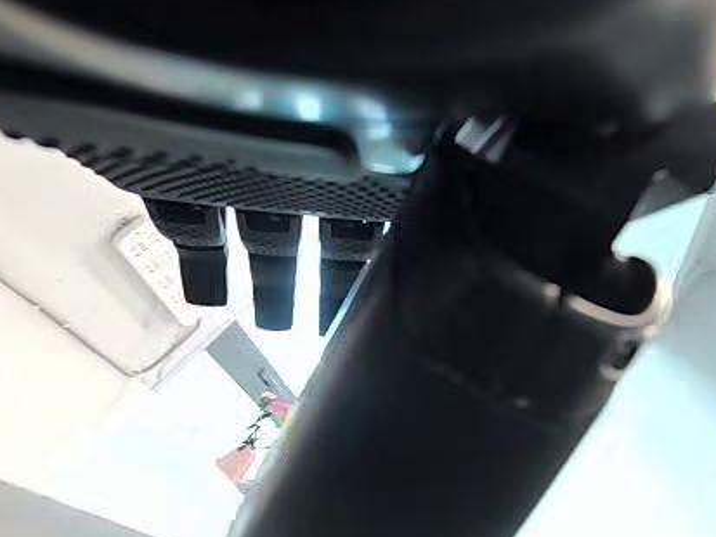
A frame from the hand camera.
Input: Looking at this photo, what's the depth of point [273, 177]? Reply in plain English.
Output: 7.3 centimeters from the camera.
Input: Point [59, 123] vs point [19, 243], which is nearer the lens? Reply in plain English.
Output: Point [59, 123], it seems.
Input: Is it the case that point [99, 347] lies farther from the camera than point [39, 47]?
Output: Yes
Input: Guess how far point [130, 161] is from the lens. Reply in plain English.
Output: Looks like 7.2 centimeters.
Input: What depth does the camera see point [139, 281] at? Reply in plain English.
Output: About 87.3 centimeters.
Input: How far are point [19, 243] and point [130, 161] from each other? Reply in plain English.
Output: Around 79.1 centimeters.
